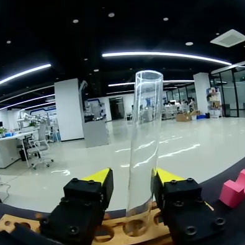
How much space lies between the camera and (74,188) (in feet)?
0.232

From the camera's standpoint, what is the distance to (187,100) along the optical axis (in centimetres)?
576.5

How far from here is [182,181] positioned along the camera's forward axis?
0.255ft

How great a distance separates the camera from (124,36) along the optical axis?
2871mm

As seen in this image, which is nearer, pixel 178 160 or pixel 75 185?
pixel 75 185

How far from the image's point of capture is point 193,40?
2.872 m

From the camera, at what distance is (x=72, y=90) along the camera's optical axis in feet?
15.129

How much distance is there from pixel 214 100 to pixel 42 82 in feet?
25.708

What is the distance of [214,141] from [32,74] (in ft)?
19.337

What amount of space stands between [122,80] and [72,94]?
7.345 ft

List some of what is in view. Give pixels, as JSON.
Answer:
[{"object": "wooden rack", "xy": [126, 241]}, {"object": "glass test tube", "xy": [144, 133]}]

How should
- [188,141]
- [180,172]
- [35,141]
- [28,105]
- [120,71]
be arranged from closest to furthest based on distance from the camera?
[180,172] < [35,141] < [188,141] < [120,71] < [28,105]

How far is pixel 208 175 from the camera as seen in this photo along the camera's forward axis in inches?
54.94

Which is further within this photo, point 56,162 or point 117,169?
point 56,162

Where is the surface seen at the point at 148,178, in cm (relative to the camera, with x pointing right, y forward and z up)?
(1.9, 8.9, -4.2)

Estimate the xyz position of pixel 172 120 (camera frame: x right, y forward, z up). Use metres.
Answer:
(2.345, 5.921, 0.089)

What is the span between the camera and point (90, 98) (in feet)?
18.455

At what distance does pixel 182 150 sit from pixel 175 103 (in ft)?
12.481
